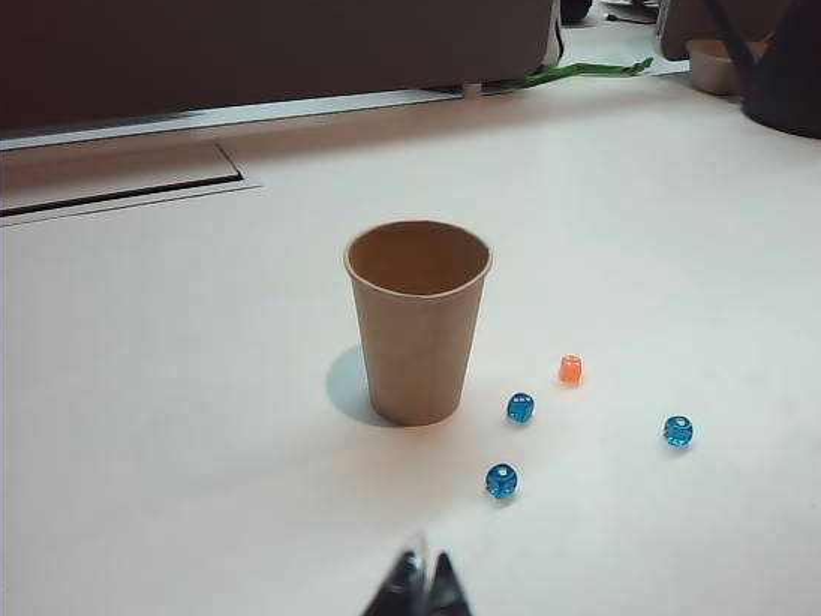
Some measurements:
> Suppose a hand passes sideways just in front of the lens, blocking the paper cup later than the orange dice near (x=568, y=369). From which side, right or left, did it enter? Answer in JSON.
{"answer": "right"}
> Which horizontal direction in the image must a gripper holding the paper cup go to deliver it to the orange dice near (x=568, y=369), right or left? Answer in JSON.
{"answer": "right"}
